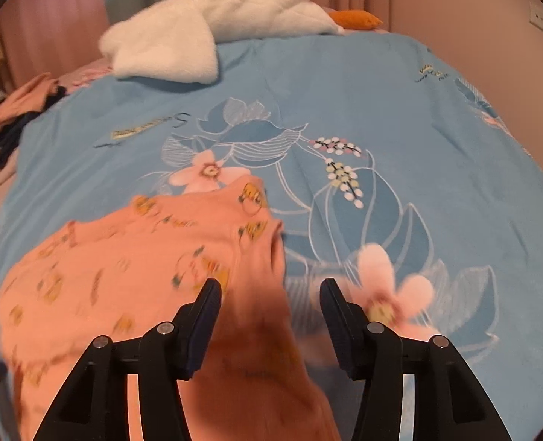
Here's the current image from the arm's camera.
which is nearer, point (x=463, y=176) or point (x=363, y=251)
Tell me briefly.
Point (x=363, y=251), it seems.
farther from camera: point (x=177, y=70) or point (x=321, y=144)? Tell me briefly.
It would be point (x=177, y=70).
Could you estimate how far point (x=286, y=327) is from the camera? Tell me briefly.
I'd say 0.127m.
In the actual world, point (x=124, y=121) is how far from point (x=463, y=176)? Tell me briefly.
Straight line: 0.526m.
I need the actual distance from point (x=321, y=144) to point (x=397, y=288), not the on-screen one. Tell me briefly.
It comes to 0.163m.
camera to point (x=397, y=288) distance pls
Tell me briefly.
Looks like 0.145m.
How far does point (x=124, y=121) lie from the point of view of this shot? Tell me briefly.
Roughly 0.332m from the viewpoint.
